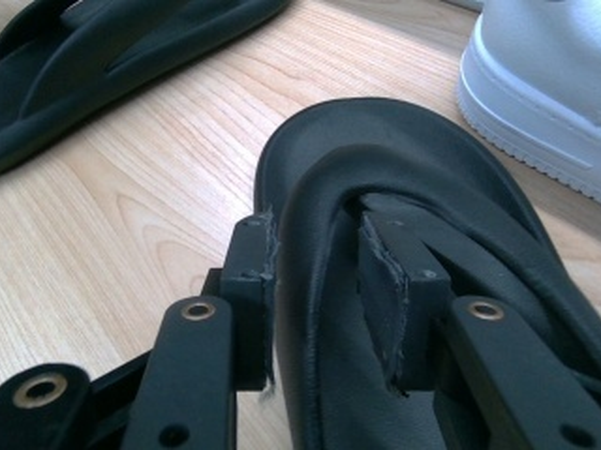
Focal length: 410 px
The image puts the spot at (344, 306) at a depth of 14.9cm.
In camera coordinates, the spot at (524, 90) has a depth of 17.0cm.
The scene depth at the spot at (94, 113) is 27.1cm.
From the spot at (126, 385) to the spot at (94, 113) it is 25.6cm.
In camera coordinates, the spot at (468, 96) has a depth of 19.9cm.
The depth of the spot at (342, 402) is 12.5cm.
